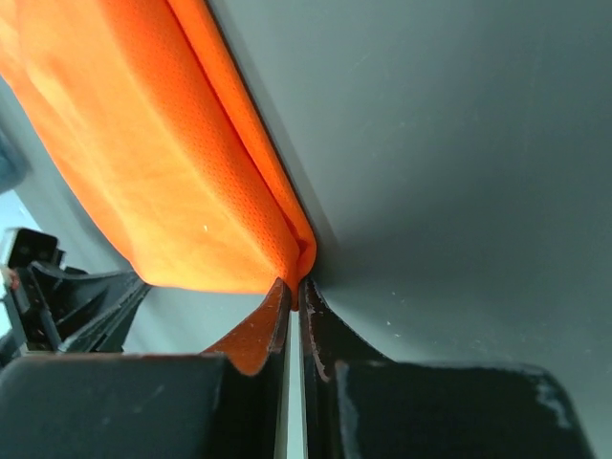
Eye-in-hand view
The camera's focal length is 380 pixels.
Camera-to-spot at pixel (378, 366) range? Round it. That's 3 cm.
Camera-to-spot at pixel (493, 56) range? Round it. That's 7 cm.
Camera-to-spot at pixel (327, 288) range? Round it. That's 15 cm.
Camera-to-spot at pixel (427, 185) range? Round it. That's 9 cm.
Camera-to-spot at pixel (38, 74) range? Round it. That's 19 cm.
